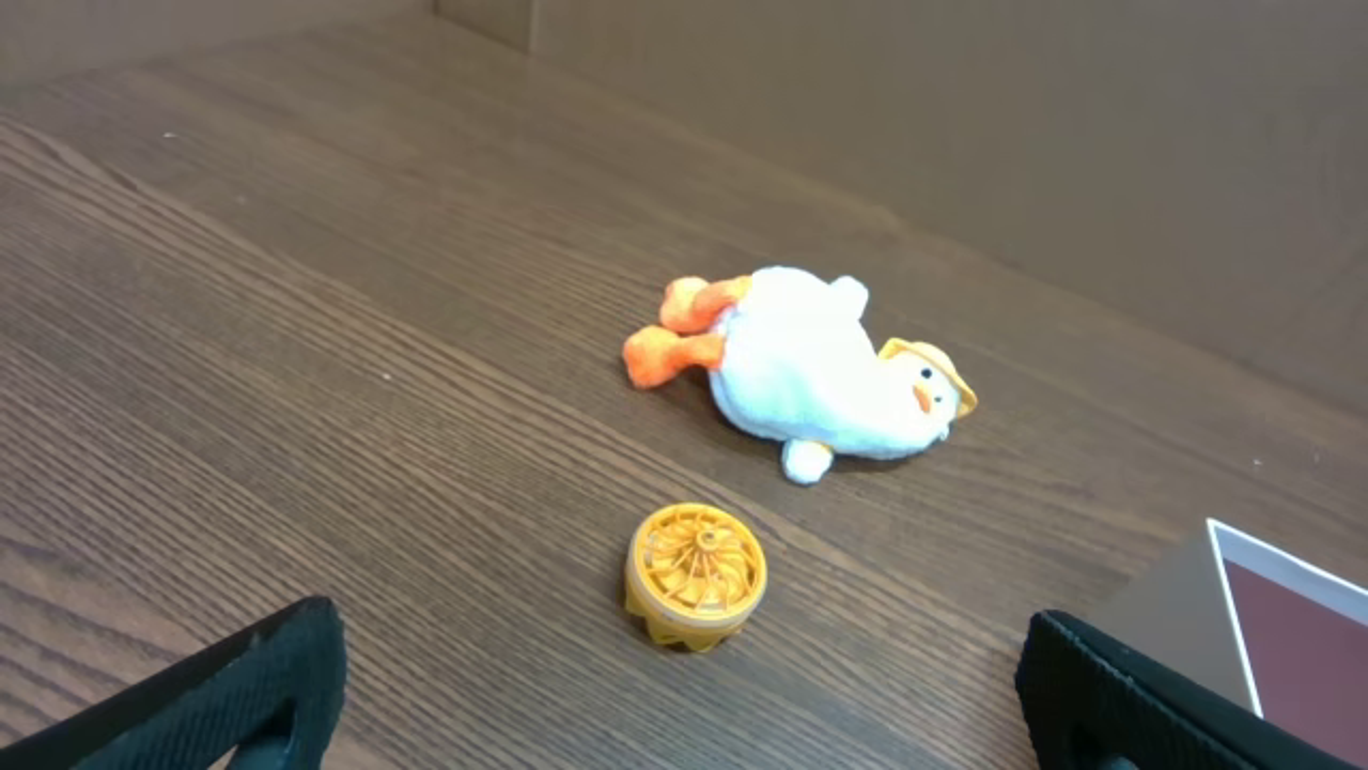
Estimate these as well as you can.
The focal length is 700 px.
the white plush duck at pixel column 824, row 396 ↔ the yellow round toy at pixel column 695, row 557 distance - 100 mm.
width (the yellow round toy) - 50 mm.
range to the white plush duck - 309 mm.
